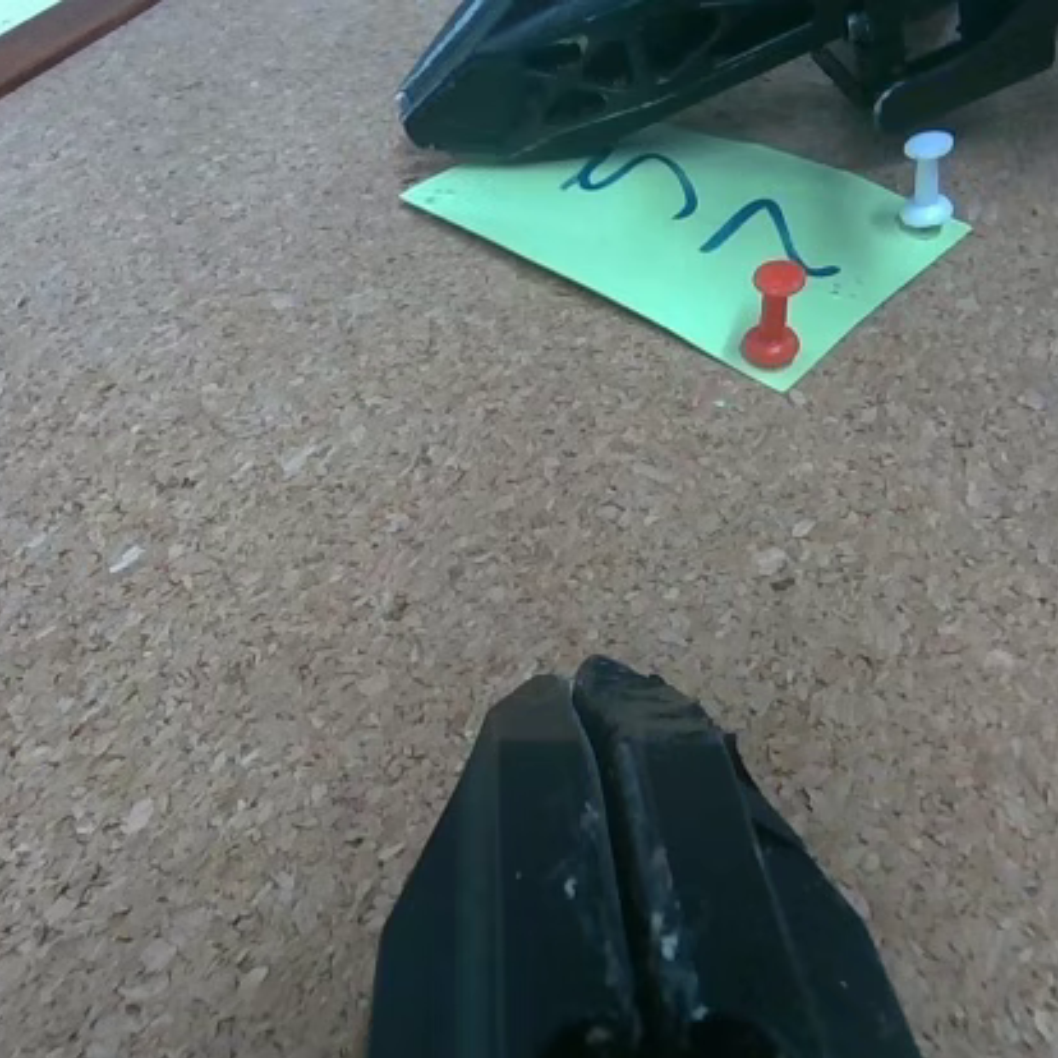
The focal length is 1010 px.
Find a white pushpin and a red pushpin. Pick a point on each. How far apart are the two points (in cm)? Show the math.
White pushpin: pixel (928, 175), depth ≈ 15.2 cm
Red pushpin: pixel (775, 307), depth ≈ 13.3 cm
Gap in the image plane ≈ 4.0 cm
Depth gap = 15.2 - 13.3 = 1.9 cm
Total distance = √(gap in the image plane² + depth gap²) = √(4.0² + 1.9²) = 4.4 cm
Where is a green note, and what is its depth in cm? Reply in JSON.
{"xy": [663, 210], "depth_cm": 16.5}
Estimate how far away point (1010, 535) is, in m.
0.120
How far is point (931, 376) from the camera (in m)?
0.138
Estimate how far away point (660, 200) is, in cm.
16.8
